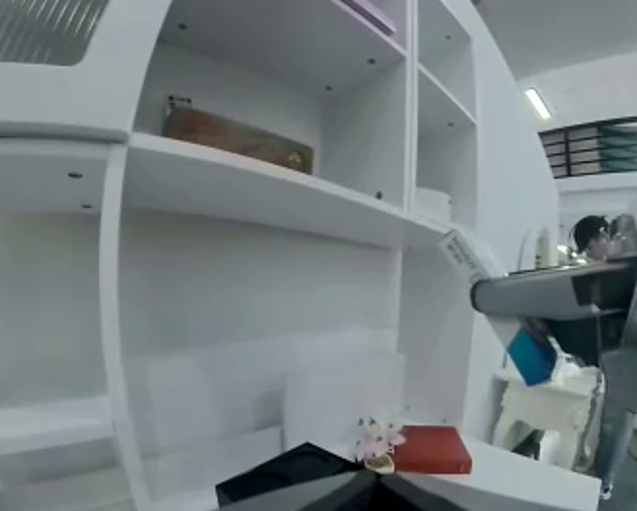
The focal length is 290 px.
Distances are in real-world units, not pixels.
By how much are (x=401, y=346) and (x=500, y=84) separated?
61.59 inches

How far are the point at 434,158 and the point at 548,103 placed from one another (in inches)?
197.55

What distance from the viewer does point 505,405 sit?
3.624ft

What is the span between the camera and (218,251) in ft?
1.926

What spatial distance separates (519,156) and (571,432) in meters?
1.502

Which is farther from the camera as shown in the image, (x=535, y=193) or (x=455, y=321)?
(x=535, y=193)

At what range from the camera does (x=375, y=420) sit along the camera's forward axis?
483 mm

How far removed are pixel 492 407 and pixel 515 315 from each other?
143.1 centimetres

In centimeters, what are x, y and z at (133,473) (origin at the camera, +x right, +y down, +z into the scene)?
(-19.3, 19.4, 21.8)

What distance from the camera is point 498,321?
0.178 meters

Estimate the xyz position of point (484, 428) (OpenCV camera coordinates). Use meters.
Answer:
(0.809, 0.830, 1.109)

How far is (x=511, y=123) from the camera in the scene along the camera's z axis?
143.9cm

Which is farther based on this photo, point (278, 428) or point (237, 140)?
point (278, 428)

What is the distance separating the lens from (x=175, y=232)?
0.542 metres

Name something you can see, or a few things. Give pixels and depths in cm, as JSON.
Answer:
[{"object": "container", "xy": [278, 473], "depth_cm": 39.3}]

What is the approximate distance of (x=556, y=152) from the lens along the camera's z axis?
3.715 metres

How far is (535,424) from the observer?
0.958 meters

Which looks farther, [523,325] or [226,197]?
[226,197]
